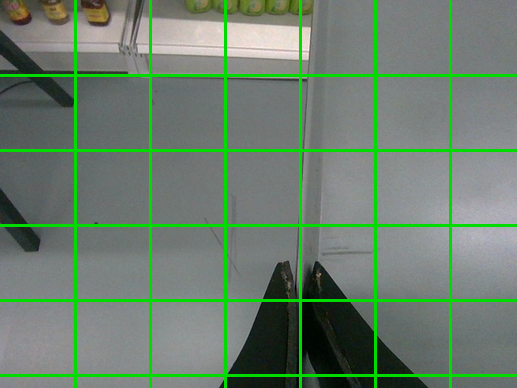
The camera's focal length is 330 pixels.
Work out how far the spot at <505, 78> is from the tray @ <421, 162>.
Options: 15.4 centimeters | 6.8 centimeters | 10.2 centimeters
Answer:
6.8 centimeters
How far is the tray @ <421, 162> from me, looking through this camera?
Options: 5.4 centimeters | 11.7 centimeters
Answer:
11.7 centimeters
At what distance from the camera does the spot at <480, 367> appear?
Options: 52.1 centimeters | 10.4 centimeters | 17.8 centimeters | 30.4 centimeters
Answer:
10.4 centimeters
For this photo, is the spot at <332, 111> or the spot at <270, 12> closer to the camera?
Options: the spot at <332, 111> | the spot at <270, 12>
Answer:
the spot at <332, 111>
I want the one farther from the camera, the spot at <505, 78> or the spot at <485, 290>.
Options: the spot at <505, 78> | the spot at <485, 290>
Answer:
the spot at <505, 78>
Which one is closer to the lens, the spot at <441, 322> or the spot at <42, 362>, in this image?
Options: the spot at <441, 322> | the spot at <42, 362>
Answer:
the spot at <441, 322>
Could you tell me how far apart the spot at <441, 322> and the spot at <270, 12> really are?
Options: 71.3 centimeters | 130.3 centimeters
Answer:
130.3 centimeters
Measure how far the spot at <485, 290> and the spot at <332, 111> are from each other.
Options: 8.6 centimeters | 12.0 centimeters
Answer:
8.6 centimeters
